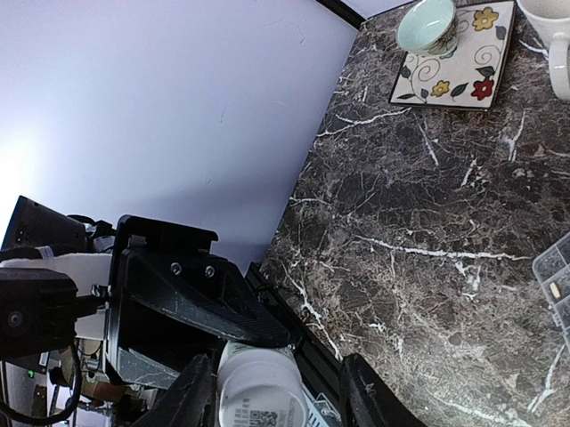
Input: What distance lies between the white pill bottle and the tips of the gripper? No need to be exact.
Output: 0.02 m
